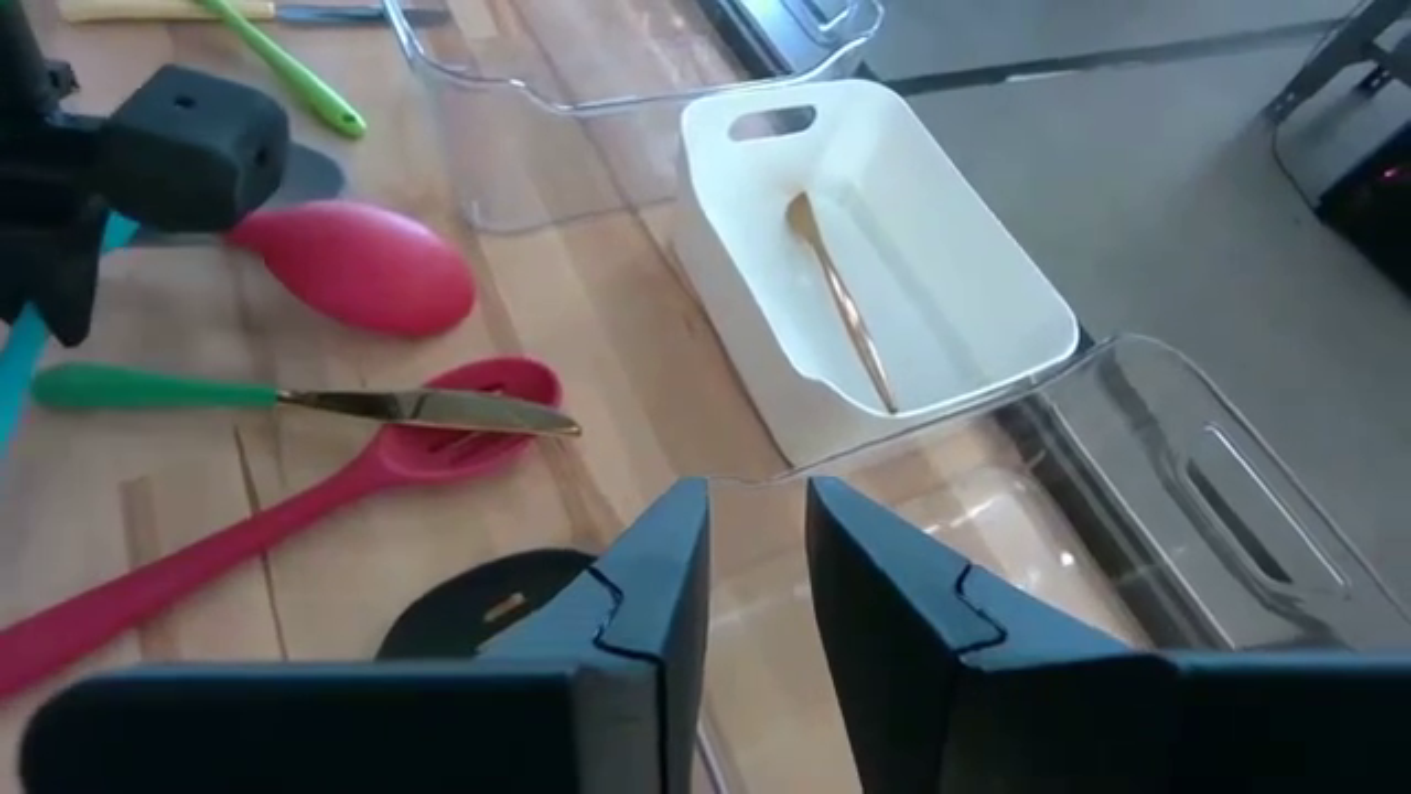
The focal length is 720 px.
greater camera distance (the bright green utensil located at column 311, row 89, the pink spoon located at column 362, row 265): bright green utensil
